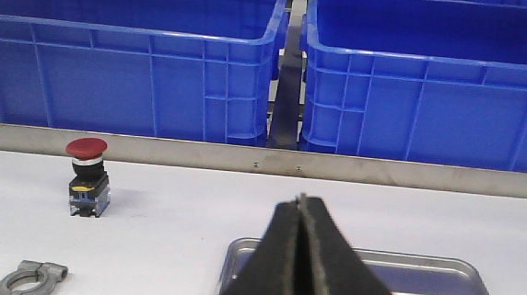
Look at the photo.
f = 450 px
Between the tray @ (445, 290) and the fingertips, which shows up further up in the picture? The fingertips
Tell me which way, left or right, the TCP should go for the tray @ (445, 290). Right
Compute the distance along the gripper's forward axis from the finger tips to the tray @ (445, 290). Roughly 22.7 cm
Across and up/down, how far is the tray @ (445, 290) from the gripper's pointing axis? 13.1 cm right, then 22.3 cm down
